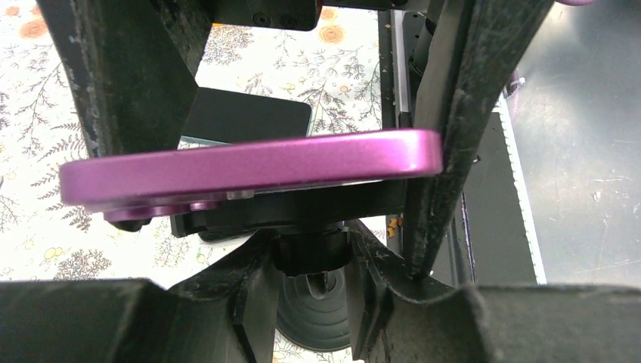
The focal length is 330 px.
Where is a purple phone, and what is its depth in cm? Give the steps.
Location: (163, 183)
Edge pixels: (61, 194), (441, 156)
Size in pixels = sqrt((441 - 61)**2 + (194 - 156)**2) = 382 px
Real size ~ 6.7 cm
Distance from the camera = focal length * real size / size in pixels = 330 * 6.7 / 382 = 5.8 cm
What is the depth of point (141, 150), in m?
0.085
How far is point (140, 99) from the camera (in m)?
0.083
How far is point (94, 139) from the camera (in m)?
0.074
